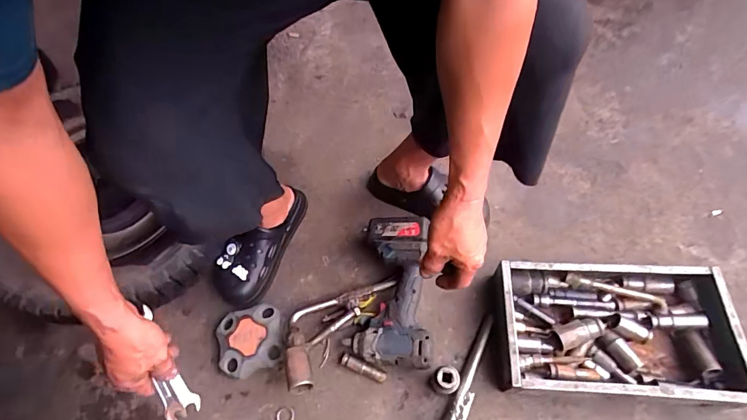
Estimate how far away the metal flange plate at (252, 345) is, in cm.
72.1
